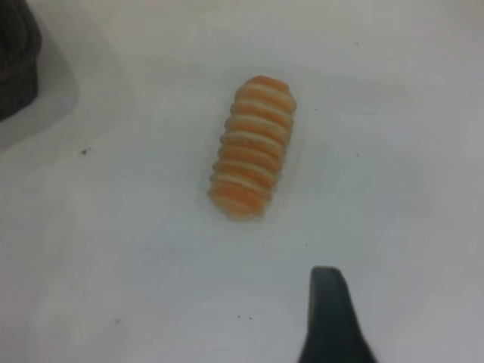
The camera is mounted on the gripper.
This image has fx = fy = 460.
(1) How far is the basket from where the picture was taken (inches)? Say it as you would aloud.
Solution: Seventeen inches
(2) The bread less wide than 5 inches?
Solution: Yes
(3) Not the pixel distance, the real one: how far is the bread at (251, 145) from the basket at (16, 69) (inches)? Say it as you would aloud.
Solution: Nine inches
